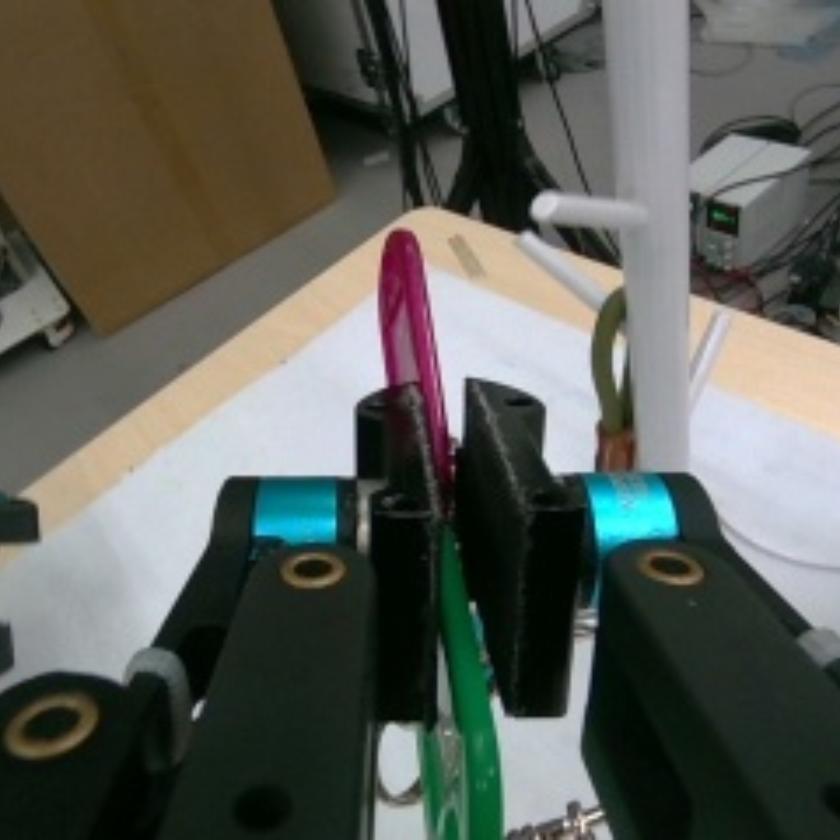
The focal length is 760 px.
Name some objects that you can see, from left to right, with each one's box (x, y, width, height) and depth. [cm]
black tripod: [364, 0, 256, 266]; 133.1 cm
white power supply box: [690, 133, 122, 137]; 133.2 cm

